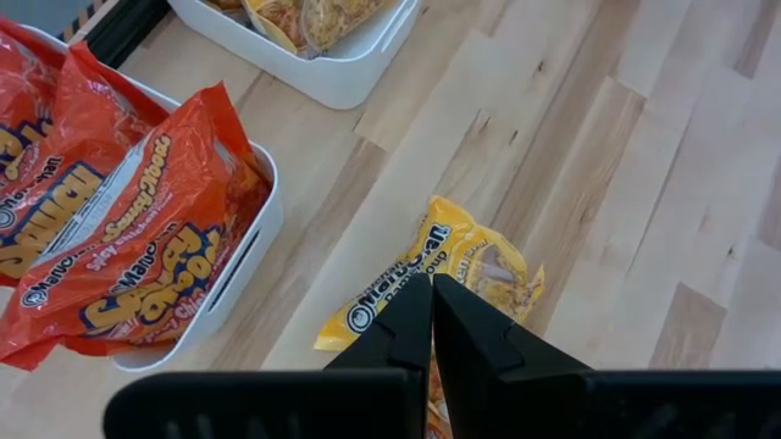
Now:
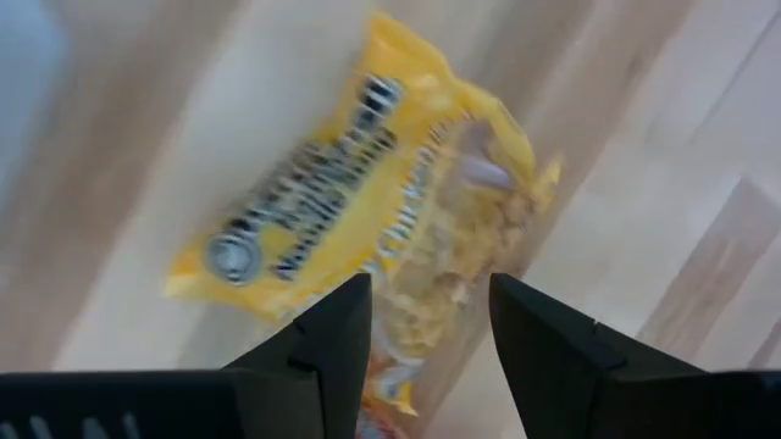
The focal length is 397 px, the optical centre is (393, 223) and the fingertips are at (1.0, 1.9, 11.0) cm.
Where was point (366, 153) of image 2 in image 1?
[432, 263]
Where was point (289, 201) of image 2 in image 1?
[392, 287]
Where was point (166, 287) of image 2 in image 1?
[317, 342]
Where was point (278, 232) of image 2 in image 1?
[384, 303]
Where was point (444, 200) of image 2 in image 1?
[476, 288]
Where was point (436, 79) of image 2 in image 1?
[467, 225]
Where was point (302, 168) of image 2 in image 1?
[400, 270]
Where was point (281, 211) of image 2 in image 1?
[387, 292]
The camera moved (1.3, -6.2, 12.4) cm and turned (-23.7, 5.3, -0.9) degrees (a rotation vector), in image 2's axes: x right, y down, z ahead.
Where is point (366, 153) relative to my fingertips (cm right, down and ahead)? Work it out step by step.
In image 1: (432, 263)
Lens distortion: small
Without the rotation = (432, 263) rotated by (23.7, -5.3, 0.9) degrees = (396, 95)
Disparity in y = 95 - 153 = -58 px
Pixels from centre = 95 - 223 = -128 px
Depth = (focal length * move down - pixels from centre * move ahead) / disparity = (397 * (-6.2) - (-128) * 12.4) / (-58) = (-2461.4 - (-1587.2)) / (-58) = -874.2 / (-58) = 15.1 cm
Right of the camera = (x - centre x) * depth / focal length = (366 - 393) * 15.1 / 397 = -1.0 cm
Down from the camera = (y - centre y) * depth / focal length = (153 - 223) * 15.1 / 397 = -2.7 cm
Offset = (right, down, depth) - fingertips = (-1.0, -2.7, 15.1) - (1.0, 1.9, 11.0) = (-2.0, -4.6, 4.1) cm
Between the fingers? no
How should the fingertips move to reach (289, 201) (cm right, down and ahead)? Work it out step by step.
In image 1: (392, 287)
Lens distortion: small
Without the rotation = (392, 287) rotated by (23.7, -5.3, 0.9) degrees = (355, 119)
Disparity in y = 119 - 201 = -82 px
Pixels from centre = 119 - 223 = -104 px
Depth = (focal length * move down - pixels from centre * move ahead) / disparity = (397 * (-6.2) - (-104) * 12.4) / (-82) = (-2461.4 - (-1289.6)) / (-82) = -1171.8 / (-82) = 14.3 cm
Right of the camera = (x - centre x) * depth / focal length = (289 - 393) * 14.3 / 397 = -3.7 cm
Down from the camera = (y - centre y) * depth / focal length = (201 - 223) * 14.3 / 397 = -0.8 cm
Offset = (right, down, depth) - fingertips = (-3.7, -0.8, 14.3) - (1.0, 1.9, 11.0) = (-4.7, -2.7, 3.3) cm
Between the fingers? no
